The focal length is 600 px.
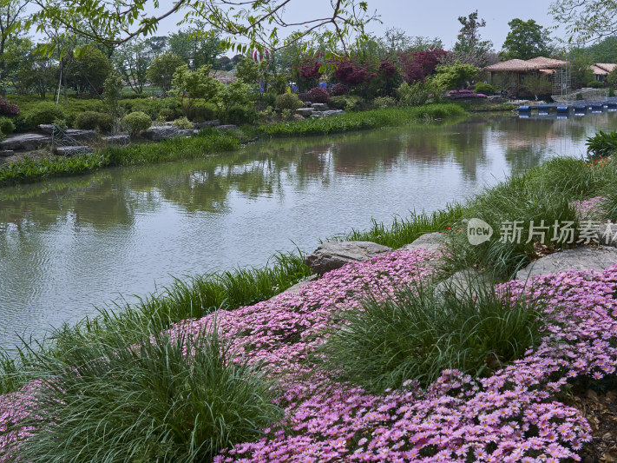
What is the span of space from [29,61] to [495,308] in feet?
84.1

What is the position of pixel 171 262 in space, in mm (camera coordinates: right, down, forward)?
(-1691, 385, 7406)

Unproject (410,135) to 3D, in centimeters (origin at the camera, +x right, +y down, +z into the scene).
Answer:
(376, -350, 2196)

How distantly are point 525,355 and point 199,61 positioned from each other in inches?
1313

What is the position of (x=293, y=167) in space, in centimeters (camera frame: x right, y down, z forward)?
(-38, -165, 1544)

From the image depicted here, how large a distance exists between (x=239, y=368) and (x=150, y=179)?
38.6 ft

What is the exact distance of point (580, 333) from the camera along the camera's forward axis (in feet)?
9.40

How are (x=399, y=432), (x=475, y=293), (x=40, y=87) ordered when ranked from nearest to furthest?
1. (x=399, y=432)
2. (x=475, y=293)
3. (x=40, y=87)

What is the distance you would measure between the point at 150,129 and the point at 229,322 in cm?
1618

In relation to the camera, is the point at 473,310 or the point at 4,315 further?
the point at 4,315

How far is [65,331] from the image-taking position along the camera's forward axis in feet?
12.6

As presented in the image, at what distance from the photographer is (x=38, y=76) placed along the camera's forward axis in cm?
2435

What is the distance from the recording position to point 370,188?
38.5 feet

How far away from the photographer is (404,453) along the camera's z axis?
2.20 metres

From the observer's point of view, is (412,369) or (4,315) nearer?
(412,369)

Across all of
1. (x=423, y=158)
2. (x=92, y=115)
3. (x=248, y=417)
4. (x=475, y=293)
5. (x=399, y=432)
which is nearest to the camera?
(x=399, y=432)

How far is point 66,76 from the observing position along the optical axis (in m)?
24.5

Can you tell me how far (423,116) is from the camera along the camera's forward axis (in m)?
29.9

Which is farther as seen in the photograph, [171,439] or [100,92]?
[100,92]

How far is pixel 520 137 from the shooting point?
19720 millimetres

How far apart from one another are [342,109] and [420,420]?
29.8 metres

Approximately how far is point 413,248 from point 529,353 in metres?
3.03

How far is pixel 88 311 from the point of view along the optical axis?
591 cm
